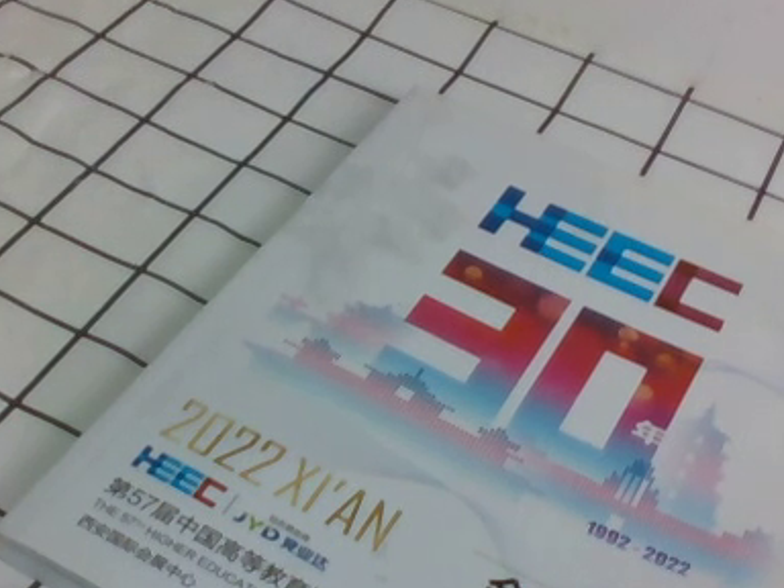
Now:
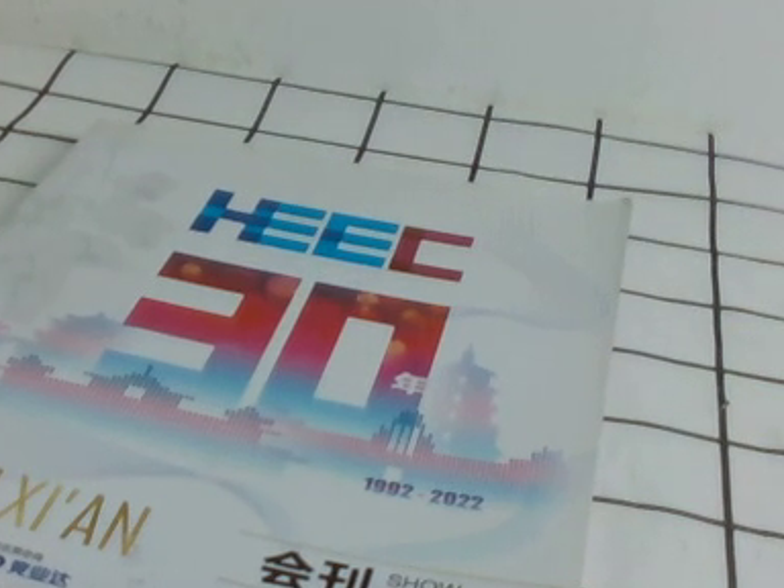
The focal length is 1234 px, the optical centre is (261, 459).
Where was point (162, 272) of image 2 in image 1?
[446, 270]
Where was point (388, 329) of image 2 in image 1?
[641, 371]
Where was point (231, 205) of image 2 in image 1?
[521, 206]
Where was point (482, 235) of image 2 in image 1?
[752, 283]
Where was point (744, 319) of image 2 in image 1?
out of view
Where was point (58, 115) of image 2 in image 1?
[376, 64]
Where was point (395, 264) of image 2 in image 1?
[661, 300]
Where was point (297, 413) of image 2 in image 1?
[541, 443]
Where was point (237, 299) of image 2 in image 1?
[509, 312]
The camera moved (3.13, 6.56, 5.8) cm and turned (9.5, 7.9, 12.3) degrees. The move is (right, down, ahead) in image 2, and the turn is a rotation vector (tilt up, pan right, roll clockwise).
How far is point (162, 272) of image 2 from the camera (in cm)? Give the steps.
Match in image 1: (446, 270)
Lens distortion: small
Without the rotation = (446, 270) rotated by (-9.5, -7.9, -12.3) degrees = (252, 459)
Shift in y = 459 - 272 = 187 px
Pixels from centre = 459 - 459 = 0 px
Depth = (focal length * move down - pixels from centre * move ahead) / shift = (1234 * 6.56 - 0 * 5.8) / 187 = (8095.04 - 0) / 187 = 8095.04 / 187 = 43.3 cm
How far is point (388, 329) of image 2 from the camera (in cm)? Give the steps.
Match in image 1: (641, 371)
Lens distortion: small
Without the rotation = (641, 371) rotated by (-9.5, -7.9, -12.3) degrees = (457, 516)
Shift in y = 516 - 329 = 187 px
Pixels from centre = 516 - 459 = 57 px
Depth = (focal length * move down - pixels from centre * move ahead) / shift = (1234 * 6.56 - 57 * 5.8) / 187 = (8095.04 - 330.6) / 187 = 7764.44 / 187 = 41.5 cm
